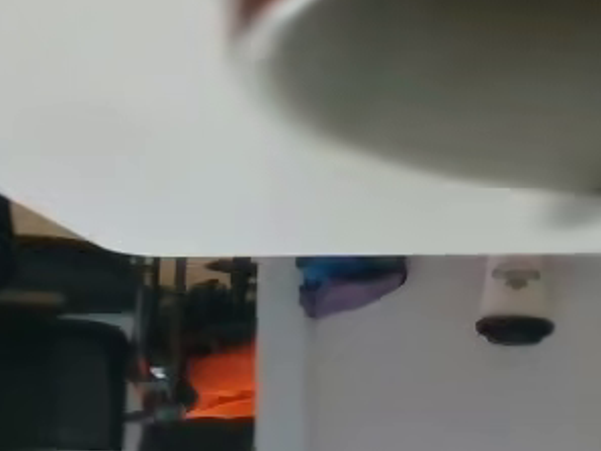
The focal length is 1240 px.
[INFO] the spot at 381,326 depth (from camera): 55.6 inches.
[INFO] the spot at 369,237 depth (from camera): 22.7 inches.
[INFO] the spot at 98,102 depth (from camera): 15.9 inches.
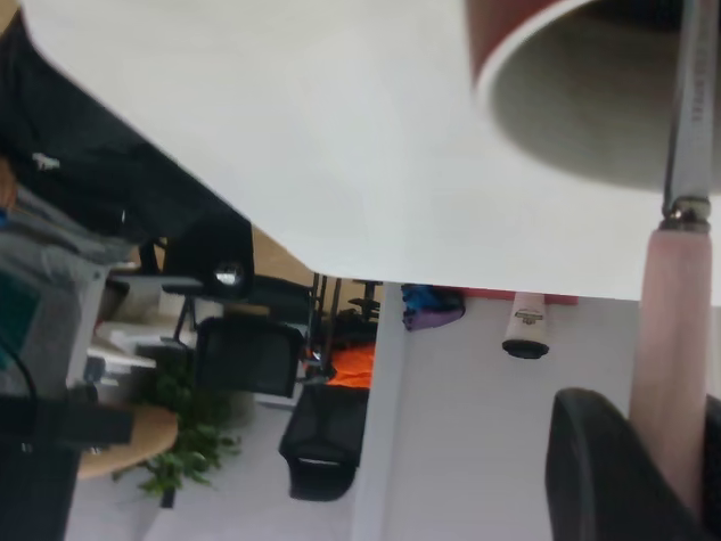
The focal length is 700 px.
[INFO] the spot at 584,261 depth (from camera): 19.9 inches.
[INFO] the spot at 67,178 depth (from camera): 42.2 inches.
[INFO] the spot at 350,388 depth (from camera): 135.9 inches.
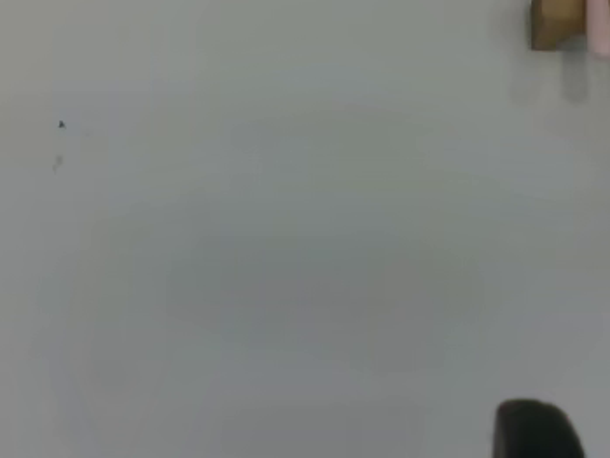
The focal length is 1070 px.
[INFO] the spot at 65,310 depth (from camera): 19.7 inches.
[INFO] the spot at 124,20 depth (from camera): 22.4 inches.
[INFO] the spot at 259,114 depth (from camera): 21.4 inches.
